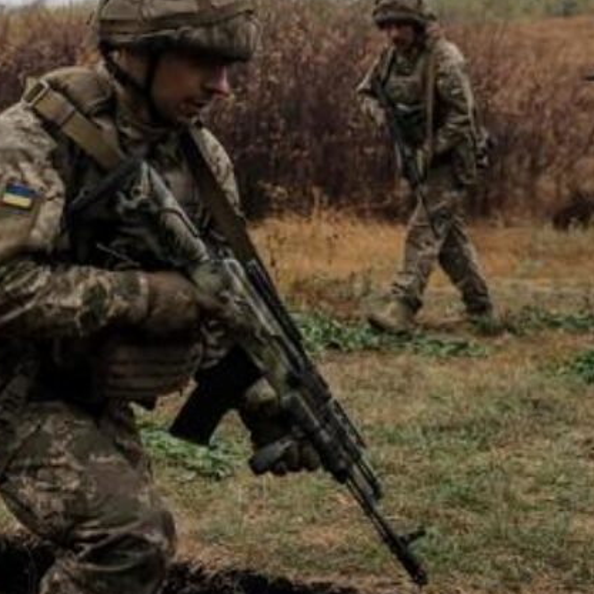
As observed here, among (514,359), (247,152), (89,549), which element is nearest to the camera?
(89,549)

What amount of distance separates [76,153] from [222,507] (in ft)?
7.34

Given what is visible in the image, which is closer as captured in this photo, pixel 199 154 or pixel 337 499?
pixel 199 154

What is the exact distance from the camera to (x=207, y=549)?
4.71 meters

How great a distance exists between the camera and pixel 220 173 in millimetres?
3714

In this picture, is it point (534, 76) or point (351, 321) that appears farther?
point (534, 76)

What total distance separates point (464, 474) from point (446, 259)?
381 cm

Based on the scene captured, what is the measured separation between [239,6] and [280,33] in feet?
45.7

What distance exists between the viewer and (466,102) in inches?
355

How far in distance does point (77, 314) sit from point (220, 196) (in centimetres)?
65

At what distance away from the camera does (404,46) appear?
910cm

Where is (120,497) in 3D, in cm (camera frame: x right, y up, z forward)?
(-42, -48, 324)

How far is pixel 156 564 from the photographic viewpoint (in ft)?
10.8

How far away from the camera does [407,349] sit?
8.41 meters

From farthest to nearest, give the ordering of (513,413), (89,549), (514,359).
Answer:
(514,359) > (513,413) > (89,549)

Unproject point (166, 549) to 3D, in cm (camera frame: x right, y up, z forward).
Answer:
(-32, -62, 331)

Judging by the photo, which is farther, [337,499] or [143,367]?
[337,499]

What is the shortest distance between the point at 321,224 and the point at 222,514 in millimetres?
9313

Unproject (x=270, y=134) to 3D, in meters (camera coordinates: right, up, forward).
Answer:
(-0.32, 1.94, 16.34)

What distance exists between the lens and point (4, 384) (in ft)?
11.0

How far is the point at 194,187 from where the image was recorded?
11.8ft

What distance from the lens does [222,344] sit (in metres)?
3.56

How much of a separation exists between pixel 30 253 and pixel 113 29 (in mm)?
609
